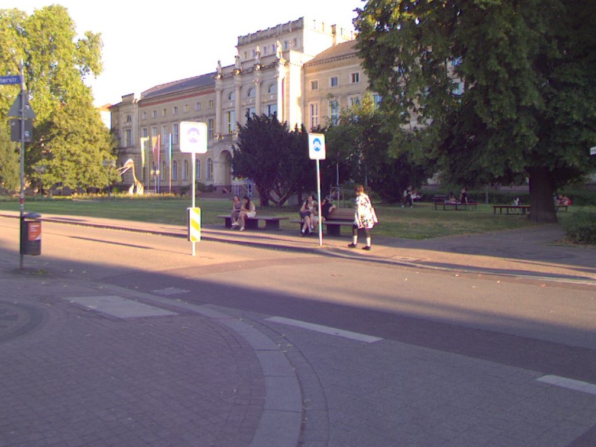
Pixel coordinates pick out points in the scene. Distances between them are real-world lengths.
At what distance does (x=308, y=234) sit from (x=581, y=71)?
38.7 feet

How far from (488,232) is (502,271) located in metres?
7.85

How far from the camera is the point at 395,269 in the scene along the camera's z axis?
11884mm

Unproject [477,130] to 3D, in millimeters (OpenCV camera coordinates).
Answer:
(7185, -3683, 25230)

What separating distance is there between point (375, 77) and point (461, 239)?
28.8 feet

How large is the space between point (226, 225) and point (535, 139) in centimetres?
1142

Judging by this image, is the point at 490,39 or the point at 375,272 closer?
the point at 375,272

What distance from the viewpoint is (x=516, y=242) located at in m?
17.8

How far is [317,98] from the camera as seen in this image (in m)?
78.8

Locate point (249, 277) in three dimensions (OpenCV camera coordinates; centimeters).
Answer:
(-86, 88, 1019)

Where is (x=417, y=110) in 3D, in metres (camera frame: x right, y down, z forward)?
(4.61, -4.35, 24.06)

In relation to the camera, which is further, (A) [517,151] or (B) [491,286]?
(A) [517,151]

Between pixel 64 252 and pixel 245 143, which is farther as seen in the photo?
pixel 245 143

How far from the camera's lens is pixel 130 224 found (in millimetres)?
22779

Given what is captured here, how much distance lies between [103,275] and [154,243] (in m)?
5.45

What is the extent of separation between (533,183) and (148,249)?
58.2 ft

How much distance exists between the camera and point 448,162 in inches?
985

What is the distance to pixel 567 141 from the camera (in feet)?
74.9

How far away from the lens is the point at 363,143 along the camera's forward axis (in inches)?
1616

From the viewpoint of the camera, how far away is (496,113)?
2243 cm

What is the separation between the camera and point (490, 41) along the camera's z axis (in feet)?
73.6

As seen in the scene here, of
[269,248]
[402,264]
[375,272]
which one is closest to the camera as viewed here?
[375,272]

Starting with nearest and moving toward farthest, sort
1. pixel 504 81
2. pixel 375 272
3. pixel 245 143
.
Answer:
pixel 375 272 < pixel 504 81 < pixel 245 143
